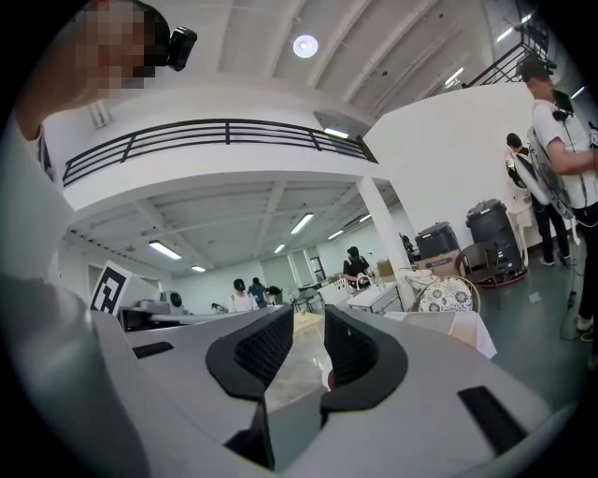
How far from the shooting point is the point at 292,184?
233.3 centimetres

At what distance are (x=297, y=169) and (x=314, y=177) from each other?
33.2cm

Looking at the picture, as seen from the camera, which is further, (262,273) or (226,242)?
(262,273)

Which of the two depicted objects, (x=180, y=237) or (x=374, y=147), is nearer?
(x=180, y=237)

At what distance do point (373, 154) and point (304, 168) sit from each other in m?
2.251

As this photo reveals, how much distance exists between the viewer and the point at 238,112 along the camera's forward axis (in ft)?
6.139

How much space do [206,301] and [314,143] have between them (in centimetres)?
596.1

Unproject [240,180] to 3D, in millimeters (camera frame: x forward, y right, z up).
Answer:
(1454, -720, 640)

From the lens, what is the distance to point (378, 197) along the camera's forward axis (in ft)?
7.343

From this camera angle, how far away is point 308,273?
18.009 feet

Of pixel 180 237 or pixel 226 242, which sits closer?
pixel 180 237

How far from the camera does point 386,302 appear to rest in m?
1.701

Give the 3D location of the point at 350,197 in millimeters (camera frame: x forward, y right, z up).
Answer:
(3214, 1116, 949)

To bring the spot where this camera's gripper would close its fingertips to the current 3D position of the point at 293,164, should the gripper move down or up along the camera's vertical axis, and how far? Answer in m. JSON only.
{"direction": "up", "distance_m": 0.964}

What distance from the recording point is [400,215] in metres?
4.562

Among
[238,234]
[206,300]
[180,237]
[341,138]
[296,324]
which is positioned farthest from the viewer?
[206,300]

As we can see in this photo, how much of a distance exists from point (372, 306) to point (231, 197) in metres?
2.566

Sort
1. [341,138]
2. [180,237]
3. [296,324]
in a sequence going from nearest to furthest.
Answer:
[296,324] < [180,237] < [341,138]

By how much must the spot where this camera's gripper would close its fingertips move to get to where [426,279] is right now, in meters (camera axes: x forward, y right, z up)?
(1.179, 1.416, -0.439)

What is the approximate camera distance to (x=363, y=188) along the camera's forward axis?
232.9 centimetres

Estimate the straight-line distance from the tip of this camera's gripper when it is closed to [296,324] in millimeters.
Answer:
2110

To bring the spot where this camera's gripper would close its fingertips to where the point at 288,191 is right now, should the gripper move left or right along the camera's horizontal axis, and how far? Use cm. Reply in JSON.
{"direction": "left", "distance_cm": 28.5}

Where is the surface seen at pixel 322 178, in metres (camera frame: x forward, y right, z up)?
(1.976, 0.274, 0.859)

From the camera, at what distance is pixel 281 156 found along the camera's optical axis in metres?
1.620

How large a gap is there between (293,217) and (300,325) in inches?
99.11

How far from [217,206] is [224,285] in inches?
152.22

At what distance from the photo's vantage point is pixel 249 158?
1.419m
